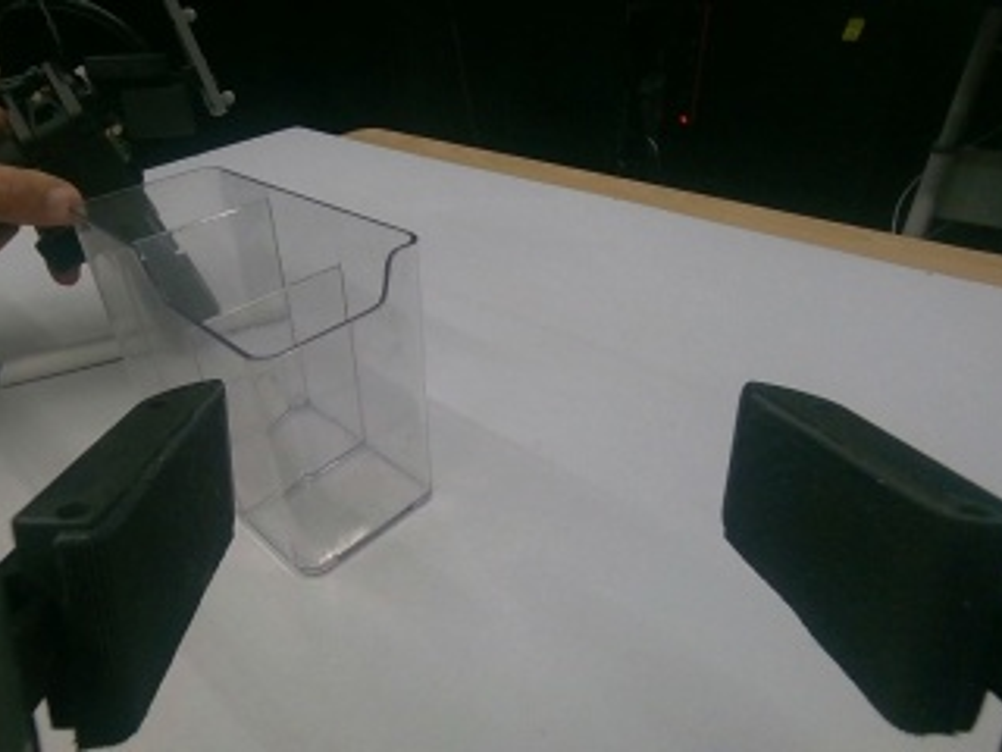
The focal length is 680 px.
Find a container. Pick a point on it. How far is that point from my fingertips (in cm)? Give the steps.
Where the fingertips would meet: at (456, 415), depth: about 11.2 cm
Container: at (289, 361), depth: about 17.9 cm
Forward = object depth - fingertip depth = 17.9 - 11.2 = 6.7 cm
Right of the fingertips: about -3.9 cm
Down from the fingertips: about -1.0 cm
Straight-line distance = sqrt(forward^2 + right^2 + down^2) = sqrt(6.7^2 + (-3.9)^2 + (-1.0)^2) = 7.8 cm
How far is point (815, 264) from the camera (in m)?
0.390
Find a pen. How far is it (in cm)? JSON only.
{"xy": [61, 365], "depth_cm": 34.1}
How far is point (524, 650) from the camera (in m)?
0.197
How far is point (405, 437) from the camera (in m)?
0.226
